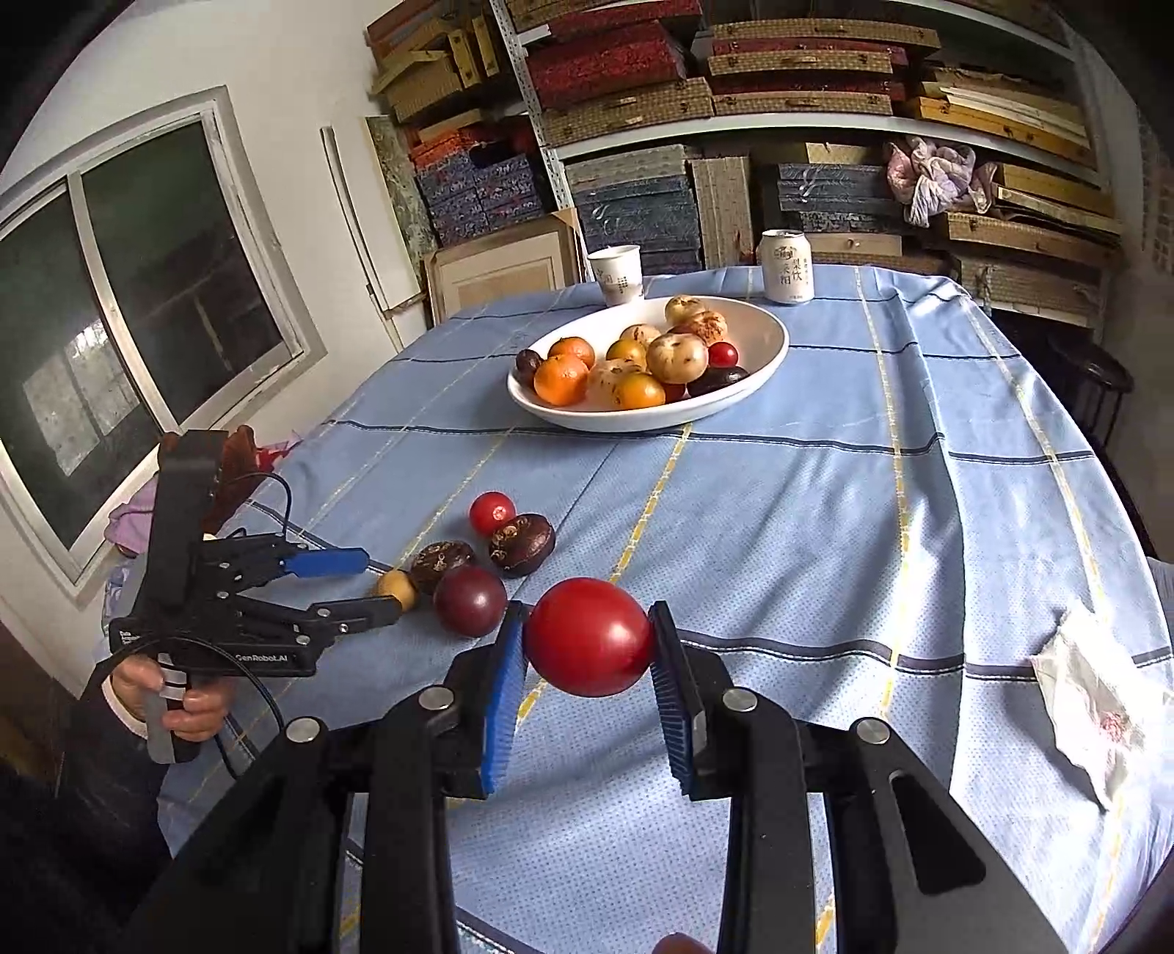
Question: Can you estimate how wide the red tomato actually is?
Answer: ~3.3 cm.

